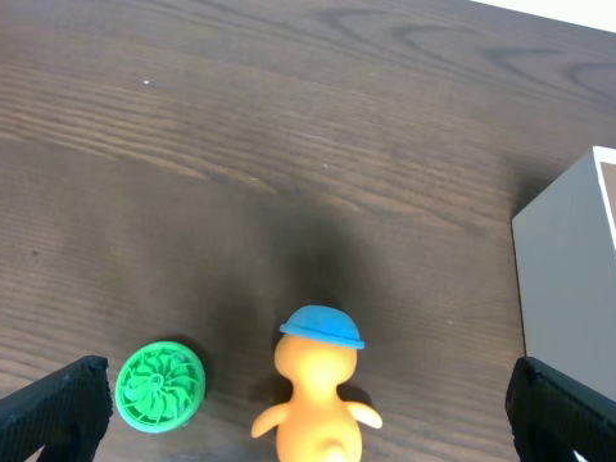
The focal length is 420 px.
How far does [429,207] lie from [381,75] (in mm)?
162

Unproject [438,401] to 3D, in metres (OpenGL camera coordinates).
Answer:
(0.090, -0.118, -0.288)

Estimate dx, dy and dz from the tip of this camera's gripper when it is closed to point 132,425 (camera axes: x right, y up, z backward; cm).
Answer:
(-9.8, -7.8, -14.1)

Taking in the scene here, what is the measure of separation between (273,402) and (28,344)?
0.544ft

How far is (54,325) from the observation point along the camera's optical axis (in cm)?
27.7

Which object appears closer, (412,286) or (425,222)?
(412,286)

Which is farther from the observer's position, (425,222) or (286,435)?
(425,222)

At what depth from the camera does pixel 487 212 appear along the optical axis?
0.371 metres

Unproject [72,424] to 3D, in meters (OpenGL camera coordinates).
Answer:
(-0.047, -0.038, -0.081)

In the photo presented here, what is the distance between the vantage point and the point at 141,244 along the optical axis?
12.33 inches

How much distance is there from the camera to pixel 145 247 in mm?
313

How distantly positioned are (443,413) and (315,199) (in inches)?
7.39

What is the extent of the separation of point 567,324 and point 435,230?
0.119 meters

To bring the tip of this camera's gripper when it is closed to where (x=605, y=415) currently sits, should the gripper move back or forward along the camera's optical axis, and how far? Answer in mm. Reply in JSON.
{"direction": "back", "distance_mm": 26}

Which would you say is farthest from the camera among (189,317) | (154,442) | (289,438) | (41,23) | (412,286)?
(41,23)

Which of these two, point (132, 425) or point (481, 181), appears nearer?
point (132, 425)

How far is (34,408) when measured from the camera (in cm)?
7.0

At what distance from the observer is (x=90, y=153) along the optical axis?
0.346 m

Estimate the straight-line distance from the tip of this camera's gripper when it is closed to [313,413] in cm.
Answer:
15.6

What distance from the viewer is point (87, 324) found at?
0.920 ft

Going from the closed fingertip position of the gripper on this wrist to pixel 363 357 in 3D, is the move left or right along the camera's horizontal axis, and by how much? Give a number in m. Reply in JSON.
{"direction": "right", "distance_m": 0.042}

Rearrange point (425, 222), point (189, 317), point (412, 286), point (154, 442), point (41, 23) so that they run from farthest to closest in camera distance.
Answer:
point (41, 23), point (425, 222), point (412, 286), point (189, 317), point (154, 442)

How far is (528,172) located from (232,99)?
290 mm

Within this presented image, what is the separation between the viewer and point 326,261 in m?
0.327

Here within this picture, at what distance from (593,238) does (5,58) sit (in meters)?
0.509

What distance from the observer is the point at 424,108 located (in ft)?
1.384

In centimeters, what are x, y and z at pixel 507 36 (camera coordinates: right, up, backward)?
(23.8, 23.2, -49.6)
